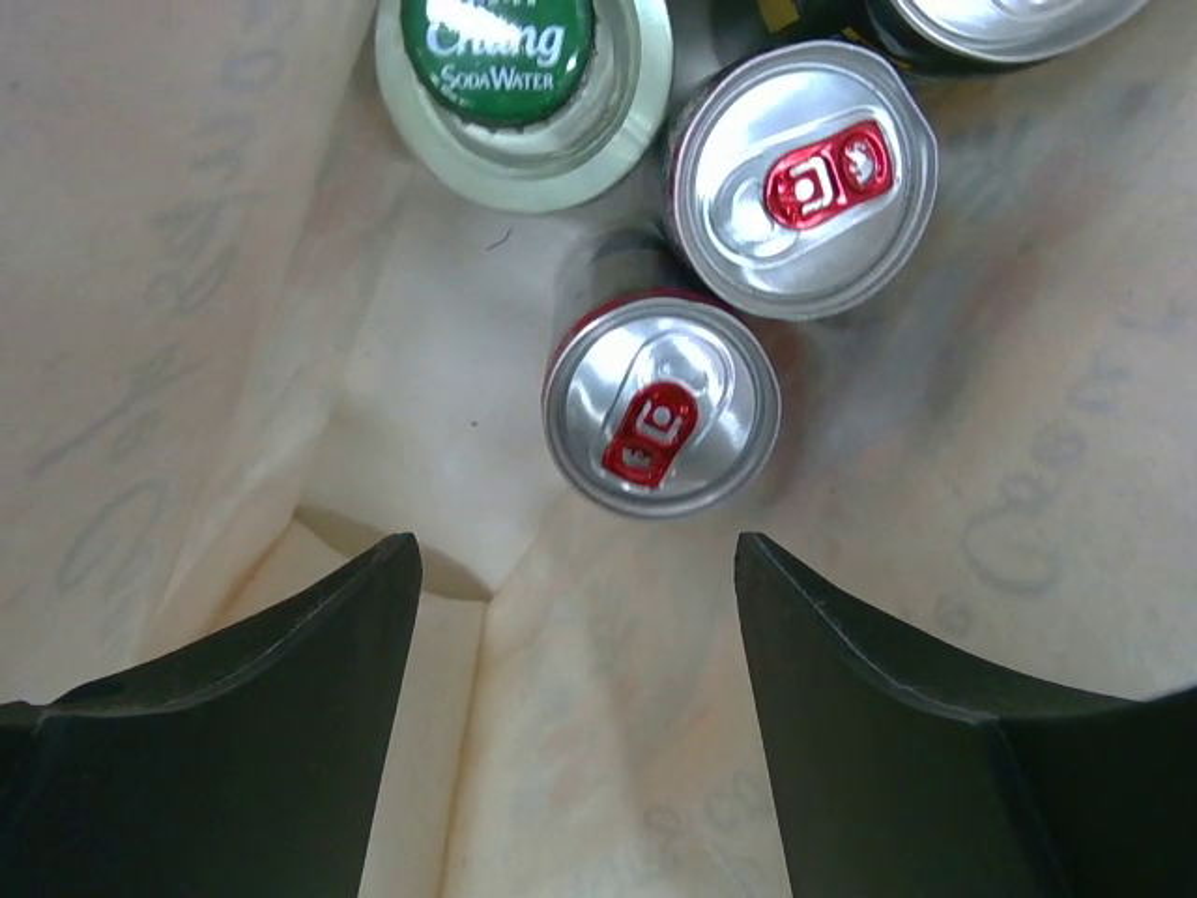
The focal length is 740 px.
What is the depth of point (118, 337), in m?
0.116
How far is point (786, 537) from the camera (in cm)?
18.0
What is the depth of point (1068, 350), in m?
0.121
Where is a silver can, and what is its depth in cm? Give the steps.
Pixel: (805, 158)
Edge pixels: (683, 252), (920, 113)
Size in pixels = sqrt((920 - 683)**2 + (252 - 113)**2) = 275 px
Physical size ~ 5.1 cm
Distance = focal length * physical size / size in pixels = 740 * 5.1 / 275 = 13.7 cm
